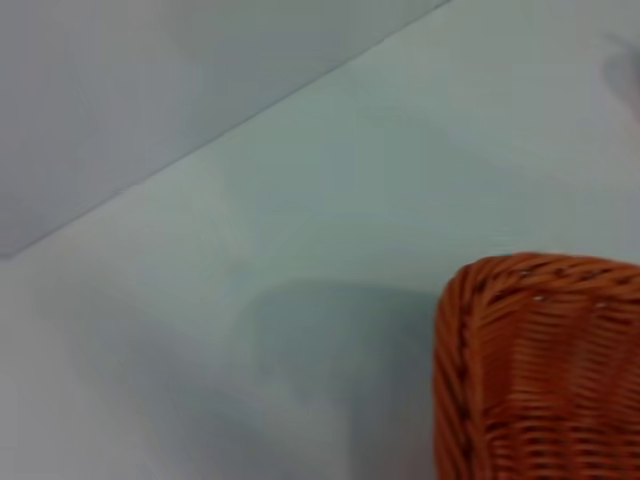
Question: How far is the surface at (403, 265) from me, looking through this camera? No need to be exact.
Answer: 32cm

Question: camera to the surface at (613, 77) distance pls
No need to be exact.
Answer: 43cm

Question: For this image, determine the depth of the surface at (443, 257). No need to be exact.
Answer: 33cm

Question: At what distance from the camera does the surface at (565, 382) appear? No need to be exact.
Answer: 27cm

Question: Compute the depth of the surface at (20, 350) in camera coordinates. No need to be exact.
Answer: 28cm

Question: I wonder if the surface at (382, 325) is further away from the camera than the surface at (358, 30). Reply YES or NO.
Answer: NO

